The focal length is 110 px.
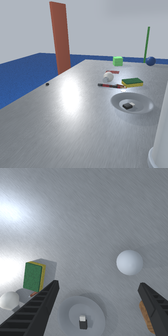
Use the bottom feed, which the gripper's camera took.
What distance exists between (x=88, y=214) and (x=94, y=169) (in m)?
0.125

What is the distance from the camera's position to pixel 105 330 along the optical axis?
13.51 inches

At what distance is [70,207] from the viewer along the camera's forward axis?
1.076ft

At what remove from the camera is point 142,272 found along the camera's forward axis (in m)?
0.292

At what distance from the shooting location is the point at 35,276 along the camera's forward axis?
0.359m

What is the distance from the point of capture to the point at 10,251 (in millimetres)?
404

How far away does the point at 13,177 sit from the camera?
367mm

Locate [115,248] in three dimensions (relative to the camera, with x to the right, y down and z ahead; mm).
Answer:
(94, -10, 306)

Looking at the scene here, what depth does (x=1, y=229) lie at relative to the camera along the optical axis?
1.320 ft

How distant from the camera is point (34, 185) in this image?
351mm

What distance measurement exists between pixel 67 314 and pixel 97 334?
117 millimetres

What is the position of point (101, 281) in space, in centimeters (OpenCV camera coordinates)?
(5.8, 9.4, 32.8)

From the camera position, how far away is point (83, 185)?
1.016 ft

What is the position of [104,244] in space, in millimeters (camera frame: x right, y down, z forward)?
(62, -22, 313)

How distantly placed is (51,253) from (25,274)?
4.31 inches
